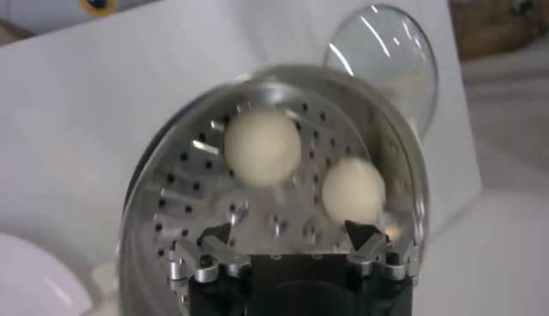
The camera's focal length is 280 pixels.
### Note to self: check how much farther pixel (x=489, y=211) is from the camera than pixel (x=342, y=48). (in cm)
About 16.5 cm

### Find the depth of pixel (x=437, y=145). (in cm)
About 62.1 cm

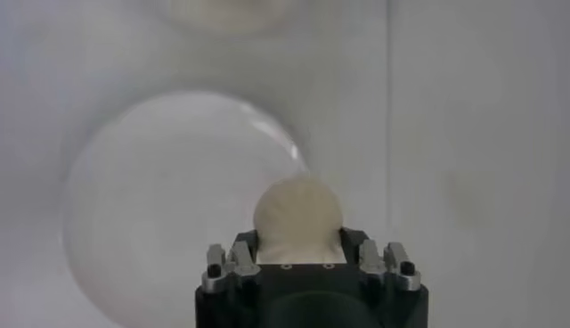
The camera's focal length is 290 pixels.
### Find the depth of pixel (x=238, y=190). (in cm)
About 41.3 cm

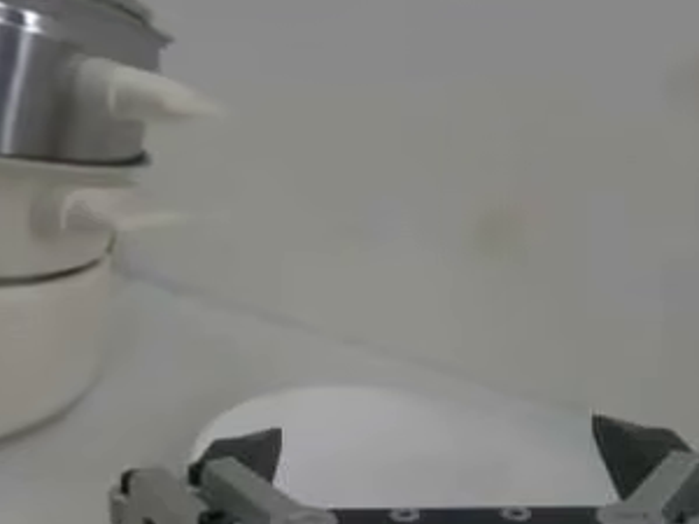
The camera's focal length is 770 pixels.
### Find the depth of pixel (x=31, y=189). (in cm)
About 35.4 cm

